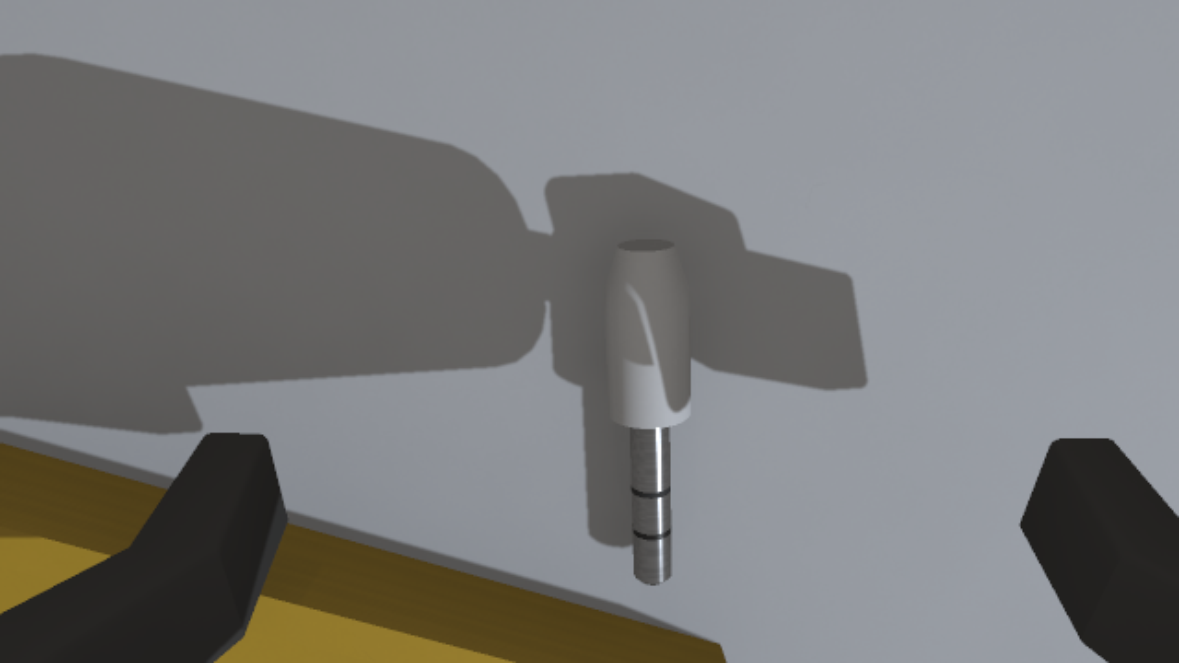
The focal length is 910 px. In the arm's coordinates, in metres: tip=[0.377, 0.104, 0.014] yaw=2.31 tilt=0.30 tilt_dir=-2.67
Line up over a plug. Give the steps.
Plug: pixel (649, 383)
Going straight down, the gripper lands at: (643, 441)
Gap right in the image ≈ 0.000 m
Gap up in the image ≈ 0.011 m
Image right, in the arm's axes = (cos(yaw), sin(yaw)) = (cos(2.31), sin(2.31)) = (-0.674, 0.739)
Image up, in the arm's axes = (-sin(yaw), cos(yaw)) = (-0.739, -0.674)
Move = gap right · image right + gap up · image up = 0.000 · (-0.674, 0.739) + 0.011 · (-0.739, -0.674) = (-0.008, -0.007) m
New position = tip + move = (0.377, 0.104) + (-0.008, -0.007) = (0.369, 0.097) m
Distance to move = √((-0.008)² + (-0.007)²) = 0.011 m
Lined up to begin with (within 0.02 m)? 0.011 < 0.02, so yes
